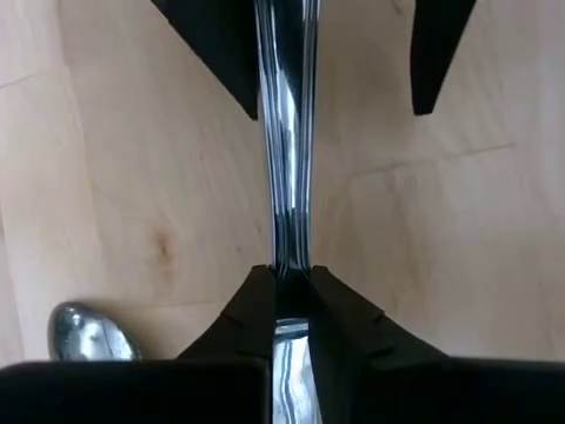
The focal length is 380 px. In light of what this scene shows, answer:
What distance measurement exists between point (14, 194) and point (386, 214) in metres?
0.145

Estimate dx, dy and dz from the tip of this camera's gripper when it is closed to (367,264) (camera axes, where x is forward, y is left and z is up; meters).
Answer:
(0.010, -0.024, 0.003)

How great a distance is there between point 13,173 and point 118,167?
0.166ft

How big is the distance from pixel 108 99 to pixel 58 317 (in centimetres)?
8.7

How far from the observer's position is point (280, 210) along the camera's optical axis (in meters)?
0.104

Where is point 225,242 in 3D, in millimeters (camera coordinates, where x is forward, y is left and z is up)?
(129, 20, -10)

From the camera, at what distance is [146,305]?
0.136 meters

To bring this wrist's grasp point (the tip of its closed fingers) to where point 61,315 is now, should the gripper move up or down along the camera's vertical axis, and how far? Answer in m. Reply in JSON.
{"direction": "down", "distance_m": 0.021}

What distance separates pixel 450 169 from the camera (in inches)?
4.50

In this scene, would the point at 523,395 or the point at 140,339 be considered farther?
the point at 140,339

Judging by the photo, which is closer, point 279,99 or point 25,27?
point 279,99

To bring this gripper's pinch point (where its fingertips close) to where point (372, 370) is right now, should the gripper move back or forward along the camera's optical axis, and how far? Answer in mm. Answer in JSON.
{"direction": "back", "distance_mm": 53}

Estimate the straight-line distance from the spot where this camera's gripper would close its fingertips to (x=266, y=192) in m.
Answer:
0.028

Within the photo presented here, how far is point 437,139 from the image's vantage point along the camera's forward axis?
115 millimetres

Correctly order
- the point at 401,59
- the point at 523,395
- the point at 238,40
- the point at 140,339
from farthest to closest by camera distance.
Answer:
the point at 140,339
the point at 401,59
the point at 238,40
the point at 523,395

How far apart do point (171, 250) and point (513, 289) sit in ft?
0.353

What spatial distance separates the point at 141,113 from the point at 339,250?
8.5 centimetres

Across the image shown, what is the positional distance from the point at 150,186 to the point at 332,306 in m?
0.086

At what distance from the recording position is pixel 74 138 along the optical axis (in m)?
0.141

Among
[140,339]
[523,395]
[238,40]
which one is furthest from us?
[140,339]

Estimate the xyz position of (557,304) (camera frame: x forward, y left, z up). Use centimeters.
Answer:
(10.9, -7.5, -2.5)

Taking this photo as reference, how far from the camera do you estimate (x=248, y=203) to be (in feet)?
0.417

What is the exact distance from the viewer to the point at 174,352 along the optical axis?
0.440ft

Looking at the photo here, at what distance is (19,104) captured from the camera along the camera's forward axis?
0.481ft

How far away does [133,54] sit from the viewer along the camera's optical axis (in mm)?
135

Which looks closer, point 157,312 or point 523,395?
point 523,395

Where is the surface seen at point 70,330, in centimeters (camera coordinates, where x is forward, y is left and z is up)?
(14.1, 8.2, -4.6)
